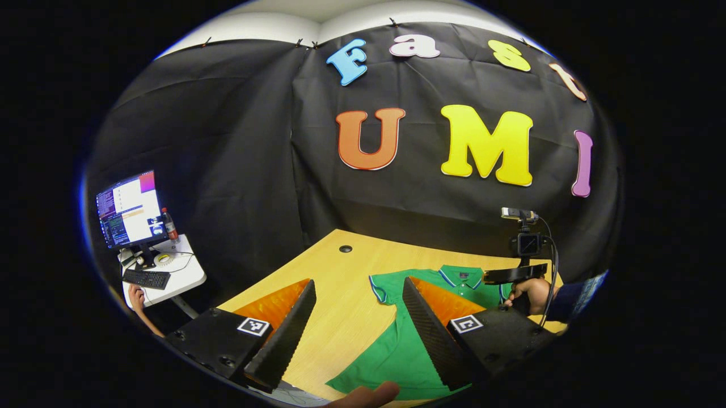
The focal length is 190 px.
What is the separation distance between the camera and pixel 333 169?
784 mm

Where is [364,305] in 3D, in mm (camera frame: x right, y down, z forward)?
(7, 289, 410)

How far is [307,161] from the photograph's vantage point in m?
0.82

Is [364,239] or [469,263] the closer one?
[469,263]

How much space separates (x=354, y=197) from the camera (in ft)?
2.54

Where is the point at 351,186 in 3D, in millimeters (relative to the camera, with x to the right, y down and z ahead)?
(-43, -107, 765)

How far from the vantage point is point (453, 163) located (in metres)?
0.56

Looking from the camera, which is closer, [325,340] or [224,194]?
[325,340]

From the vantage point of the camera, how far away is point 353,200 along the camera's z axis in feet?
2.55

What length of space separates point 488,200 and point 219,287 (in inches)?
49.72

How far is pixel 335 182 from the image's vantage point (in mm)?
798

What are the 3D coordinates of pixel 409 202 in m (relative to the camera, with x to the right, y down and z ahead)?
(0.179, -0.024, 0.664)

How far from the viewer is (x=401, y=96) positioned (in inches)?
22.31

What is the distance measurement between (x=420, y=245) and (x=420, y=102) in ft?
2.09

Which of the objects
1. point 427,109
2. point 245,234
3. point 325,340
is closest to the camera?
point 325,340

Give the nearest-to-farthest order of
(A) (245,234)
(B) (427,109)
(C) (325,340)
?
(C) (325,340)
(B) (427,109)
(A) (245,234)

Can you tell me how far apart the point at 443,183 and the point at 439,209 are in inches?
4.28

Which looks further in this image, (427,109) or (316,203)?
(316,203)

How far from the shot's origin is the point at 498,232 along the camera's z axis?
53.2cm

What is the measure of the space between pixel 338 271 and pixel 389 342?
317 mm

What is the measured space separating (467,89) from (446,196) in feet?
1.57

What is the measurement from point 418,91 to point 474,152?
33.5 cm

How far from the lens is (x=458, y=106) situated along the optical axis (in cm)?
48.5
